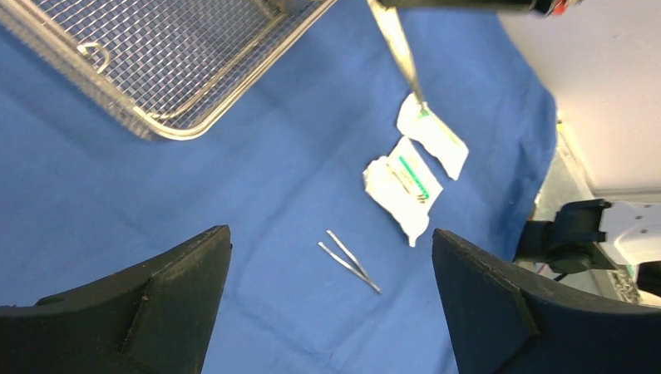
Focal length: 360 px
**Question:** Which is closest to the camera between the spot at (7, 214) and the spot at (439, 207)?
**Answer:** The spot at (7, 214).

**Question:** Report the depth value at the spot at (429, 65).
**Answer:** 47.6 cm.

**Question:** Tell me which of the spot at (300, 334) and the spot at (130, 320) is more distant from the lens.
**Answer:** The spot at (300, 334).

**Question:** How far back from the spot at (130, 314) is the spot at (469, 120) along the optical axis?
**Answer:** 44.2 cm.

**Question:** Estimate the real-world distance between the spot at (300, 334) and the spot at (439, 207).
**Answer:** 24.1 cm.

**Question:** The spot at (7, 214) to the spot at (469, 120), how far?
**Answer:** 51.4 cm.

